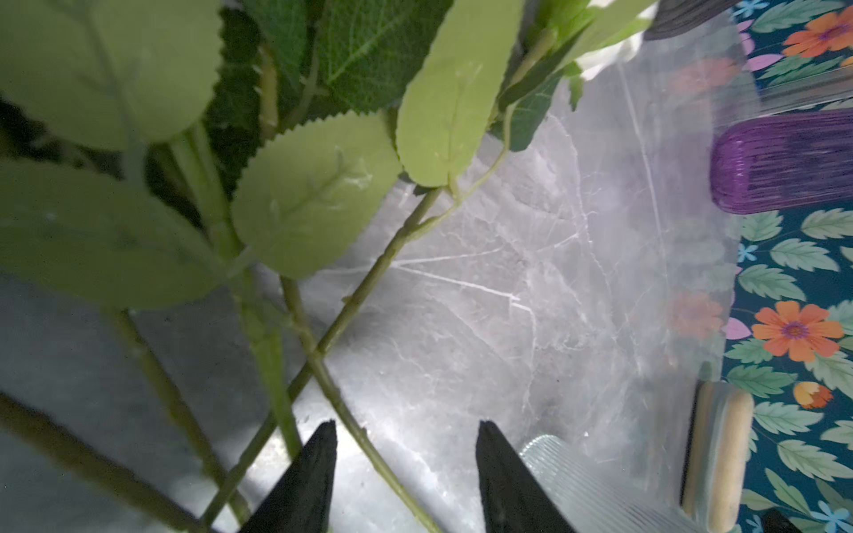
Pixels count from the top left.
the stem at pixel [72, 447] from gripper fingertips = 8.7 centimetres
